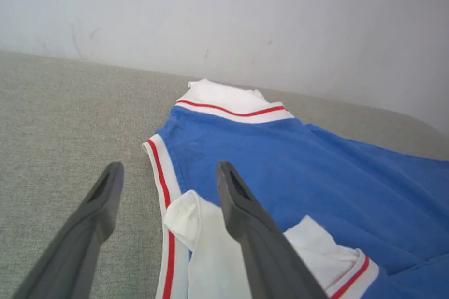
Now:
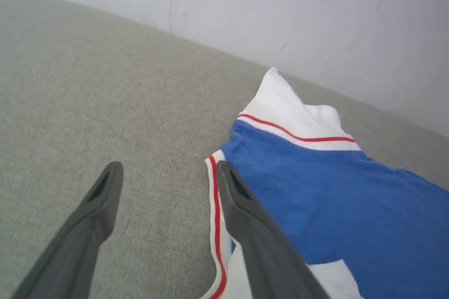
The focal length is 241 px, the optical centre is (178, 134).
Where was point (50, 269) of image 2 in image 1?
on the gripper
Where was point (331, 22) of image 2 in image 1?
[246, 20]
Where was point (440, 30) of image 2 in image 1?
[347, 11]
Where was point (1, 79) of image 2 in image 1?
out of view
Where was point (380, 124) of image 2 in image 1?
[318, 114]
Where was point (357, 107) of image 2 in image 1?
[292, 102]
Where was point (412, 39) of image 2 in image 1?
[324, 24]
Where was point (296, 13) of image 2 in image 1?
[210, 17]
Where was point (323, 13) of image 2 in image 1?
[236, 13]
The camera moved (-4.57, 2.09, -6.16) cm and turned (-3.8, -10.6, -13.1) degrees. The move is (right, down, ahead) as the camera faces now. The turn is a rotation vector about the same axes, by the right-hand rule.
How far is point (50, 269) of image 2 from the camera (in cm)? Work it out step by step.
Same point in image 1: it moves with the camera, so can't triangulate
Depth by eye ≈ 5.8 cm
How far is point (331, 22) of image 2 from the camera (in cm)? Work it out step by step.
Same point in image 1: (246, 20)
Lens distortion: small
Without the rotation = (246, 20) rotated by (3.8, 10.6, 13.1) degrees = (330, 15)
Parallax in y = 15 − 22 = -7 px, too small to triangulate
Depth by eye ≈ 47.7 cm
